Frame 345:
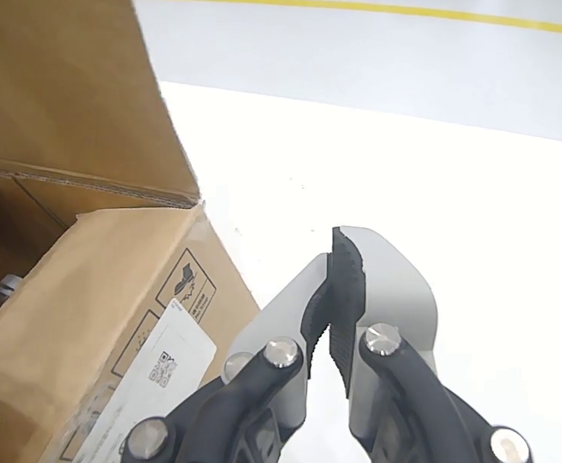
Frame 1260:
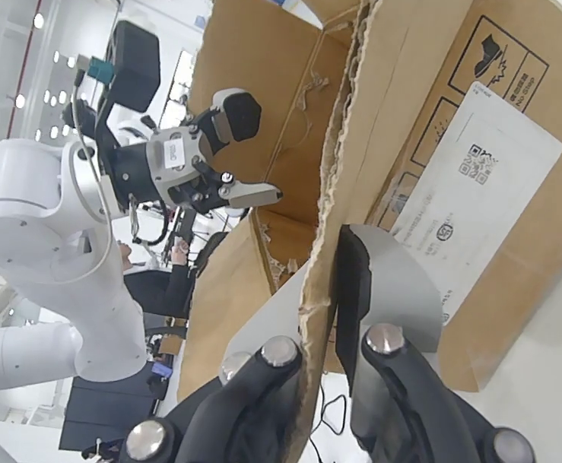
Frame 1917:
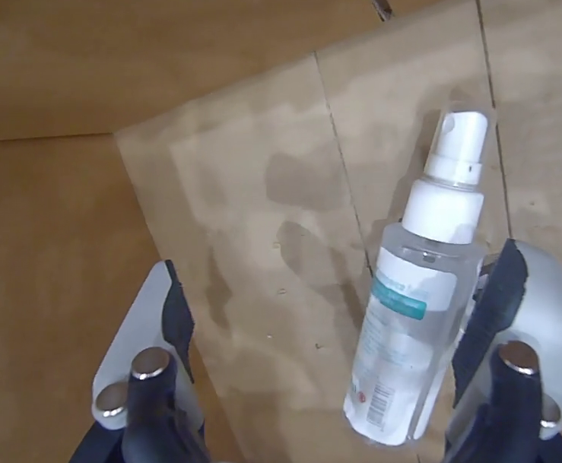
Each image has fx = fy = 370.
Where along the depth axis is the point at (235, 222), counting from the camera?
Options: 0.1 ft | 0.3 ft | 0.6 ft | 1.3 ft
0.6 ft

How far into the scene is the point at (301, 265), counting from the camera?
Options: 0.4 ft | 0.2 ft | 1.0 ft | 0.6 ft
0.6 ft

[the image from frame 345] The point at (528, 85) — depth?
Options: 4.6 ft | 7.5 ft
4.6 ft

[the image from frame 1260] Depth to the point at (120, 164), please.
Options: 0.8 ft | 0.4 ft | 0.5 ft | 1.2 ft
1.2 ft

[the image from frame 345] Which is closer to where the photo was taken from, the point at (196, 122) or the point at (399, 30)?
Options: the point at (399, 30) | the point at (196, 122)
the point at (196, 122)

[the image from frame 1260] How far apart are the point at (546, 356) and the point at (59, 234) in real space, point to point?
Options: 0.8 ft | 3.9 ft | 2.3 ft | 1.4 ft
1.4 ft

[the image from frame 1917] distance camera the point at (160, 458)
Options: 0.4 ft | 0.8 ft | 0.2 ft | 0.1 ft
0.2 ft

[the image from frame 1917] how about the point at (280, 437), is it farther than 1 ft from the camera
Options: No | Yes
No

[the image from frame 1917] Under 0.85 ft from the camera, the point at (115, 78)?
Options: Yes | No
Yes

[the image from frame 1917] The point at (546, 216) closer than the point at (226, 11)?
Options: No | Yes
No

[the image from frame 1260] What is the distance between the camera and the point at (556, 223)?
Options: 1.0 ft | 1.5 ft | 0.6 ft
0.6 ft

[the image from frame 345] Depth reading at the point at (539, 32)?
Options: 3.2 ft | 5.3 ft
5.3 ft

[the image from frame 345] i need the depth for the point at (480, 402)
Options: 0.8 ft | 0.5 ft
0.8 ft

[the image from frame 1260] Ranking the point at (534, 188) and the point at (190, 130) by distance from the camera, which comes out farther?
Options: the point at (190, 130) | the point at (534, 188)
the point at (190, 130)

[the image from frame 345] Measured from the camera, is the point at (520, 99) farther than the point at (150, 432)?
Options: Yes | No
Yes

